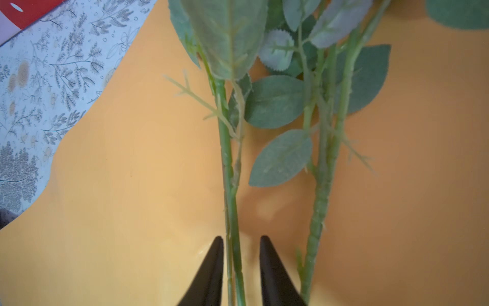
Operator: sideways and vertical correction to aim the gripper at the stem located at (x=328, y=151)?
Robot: Move 4.2cm to the right and 5.0cm up.
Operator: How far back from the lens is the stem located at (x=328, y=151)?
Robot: It's 8.1cm away.
